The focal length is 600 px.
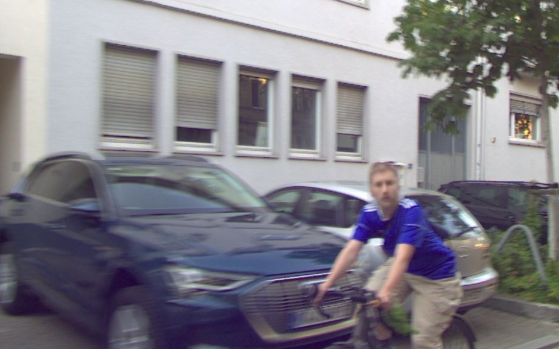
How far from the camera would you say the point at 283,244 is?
4088 millimetres

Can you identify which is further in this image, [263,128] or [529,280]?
[263,128]

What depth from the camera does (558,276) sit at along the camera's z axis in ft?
24.5

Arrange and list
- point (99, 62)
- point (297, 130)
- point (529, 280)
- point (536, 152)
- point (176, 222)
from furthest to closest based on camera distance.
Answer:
point (536, 152) → point (297, 130) → point (99, 62) → point (529, 280) → point (176, 222)

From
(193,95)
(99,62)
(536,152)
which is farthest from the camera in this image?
(536,152)

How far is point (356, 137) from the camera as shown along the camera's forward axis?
14230 millimetres

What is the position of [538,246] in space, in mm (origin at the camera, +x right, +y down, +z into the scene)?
(3885, 1033, 8890)

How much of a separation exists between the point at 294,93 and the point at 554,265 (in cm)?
753

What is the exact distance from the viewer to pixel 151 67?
34.8 ft

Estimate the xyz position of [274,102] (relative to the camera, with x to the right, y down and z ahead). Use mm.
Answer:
(-98, -1414, 12304)

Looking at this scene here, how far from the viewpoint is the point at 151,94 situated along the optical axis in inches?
416

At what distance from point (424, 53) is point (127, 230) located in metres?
4.58

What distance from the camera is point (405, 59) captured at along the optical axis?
283 inches

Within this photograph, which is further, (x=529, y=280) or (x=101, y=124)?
(x=101, y=124)

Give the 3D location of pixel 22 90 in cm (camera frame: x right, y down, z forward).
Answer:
(-388, -123, 916)

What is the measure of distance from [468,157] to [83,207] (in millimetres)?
13889

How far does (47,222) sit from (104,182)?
717 mm

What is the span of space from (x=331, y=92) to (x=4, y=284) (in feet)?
27.8

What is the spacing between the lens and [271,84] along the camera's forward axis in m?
12.3

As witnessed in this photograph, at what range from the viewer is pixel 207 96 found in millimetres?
11348

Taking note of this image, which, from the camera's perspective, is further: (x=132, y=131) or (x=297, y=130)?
(x=297, y=130)

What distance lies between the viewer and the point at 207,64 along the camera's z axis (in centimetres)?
1133

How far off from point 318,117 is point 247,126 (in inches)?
112
